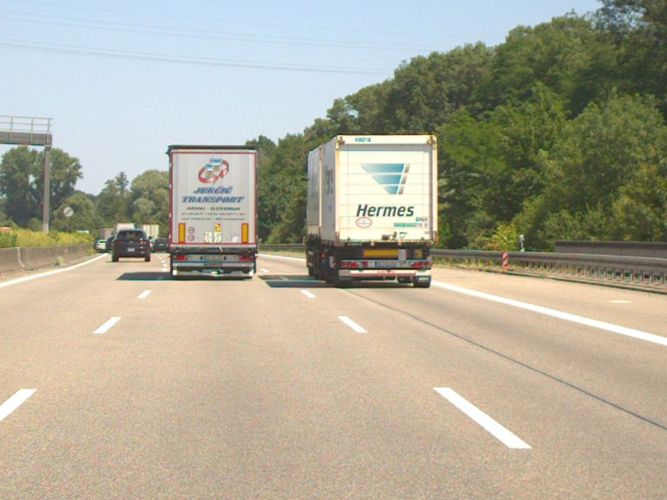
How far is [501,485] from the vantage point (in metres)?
14.7

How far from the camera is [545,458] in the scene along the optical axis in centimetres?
1638

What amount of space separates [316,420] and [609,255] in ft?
182

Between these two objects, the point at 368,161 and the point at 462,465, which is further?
the point at 368,161

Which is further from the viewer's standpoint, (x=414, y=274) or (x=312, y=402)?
(x=414, y=274)

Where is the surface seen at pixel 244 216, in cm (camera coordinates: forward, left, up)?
(6732, 252, 95)

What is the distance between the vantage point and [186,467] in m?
15.7

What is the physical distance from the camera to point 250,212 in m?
67.3

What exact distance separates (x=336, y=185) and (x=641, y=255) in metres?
9.13

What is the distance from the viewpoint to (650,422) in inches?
772

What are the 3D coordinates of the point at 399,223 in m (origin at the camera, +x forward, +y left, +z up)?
(58.41, -1.62, 0.65)

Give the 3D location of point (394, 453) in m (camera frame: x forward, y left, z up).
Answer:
(16.71, -0.43, -1.42)

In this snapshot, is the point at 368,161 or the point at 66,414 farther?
the point at 368,161

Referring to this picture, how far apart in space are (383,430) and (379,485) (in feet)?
13.9

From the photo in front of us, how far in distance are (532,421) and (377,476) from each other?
4484 millimetres

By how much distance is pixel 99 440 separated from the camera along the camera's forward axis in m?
17.7

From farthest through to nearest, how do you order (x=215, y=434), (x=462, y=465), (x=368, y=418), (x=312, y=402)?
(x=312, y=402) > (x=368, y=418) > (x=215, y=434) > (x=462, y=465)

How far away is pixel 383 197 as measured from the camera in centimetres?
5839

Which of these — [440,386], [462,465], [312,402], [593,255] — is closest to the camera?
[462,465]

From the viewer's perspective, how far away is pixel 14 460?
16.1 m

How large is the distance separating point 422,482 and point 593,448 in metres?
2.47

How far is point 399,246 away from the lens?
58.4m

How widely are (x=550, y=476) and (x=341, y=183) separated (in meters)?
52.2
